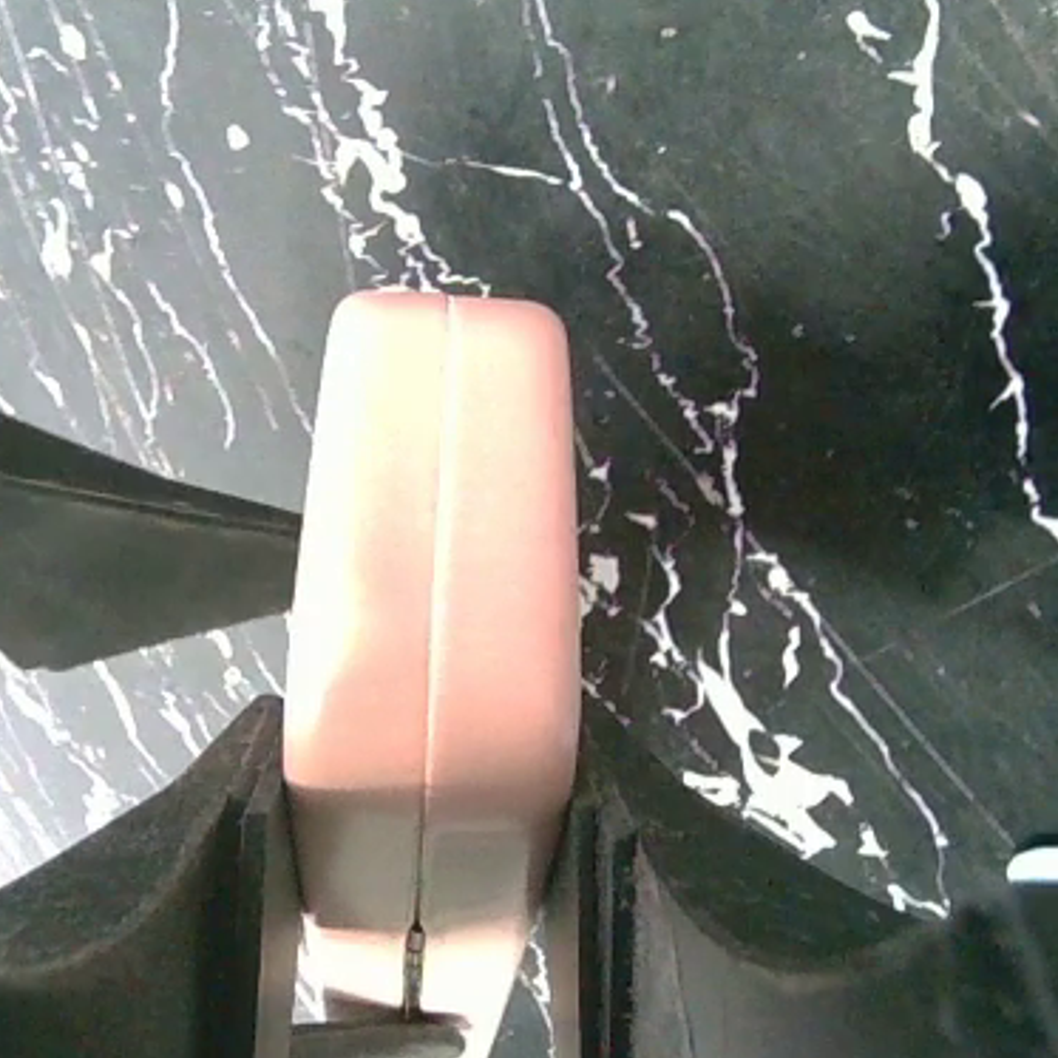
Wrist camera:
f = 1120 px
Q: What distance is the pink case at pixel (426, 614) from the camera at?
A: Along the camera's viewing axis, the pink case at pixel (426, 614) is 10.9 cm out.
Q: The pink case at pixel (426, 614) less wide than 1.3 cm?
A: No.
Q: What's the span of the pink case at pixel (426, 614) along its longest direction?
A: The true length of the pink case at pixel (426, 614), not its pixel size, is 7.5 cm.
